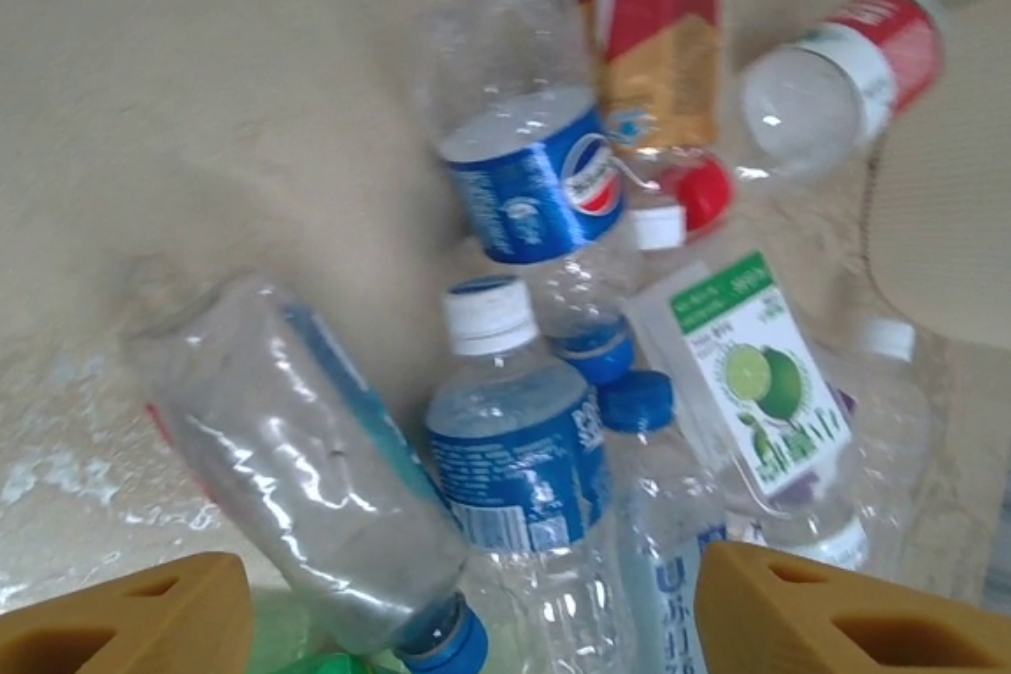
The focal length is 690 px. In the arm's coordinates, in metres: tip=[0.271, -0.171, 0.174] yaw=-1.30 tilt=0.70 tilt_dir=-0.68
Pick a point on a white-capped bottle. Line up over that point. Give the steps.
White-capped bottle: pixel (513, 455)
Going straight down, the gripper lands at: (239, 431)
Error right in the picture ≈ 0.087 m
Error up in the picture ≈ -0.017 m
Picture right, in the arm's axes = (cos(yaw), sin(yaw)) = (cos(-1.30), sin(-1.30)) = (0.267, -0.964)
Picture up, in the arm's axes = (-sin(yaw), cos(yaw)) = (0.964, 0.267)
Move = error right × picture right + error up × picture up = 0.087 × (0.267, -0.964) + (-0.017) × (0.964, 0.267) = (0.007, -0.088) m
Target = tip + move = (0.271, -0.171) + (0.007, -0.088) = (0.278, -0.259) m
Length of the move = √(0.007² + (-0.088)²) = 0.088 m
Lined up before the move (within 0.02 m)? 0.088 ≥ 0.02, so no
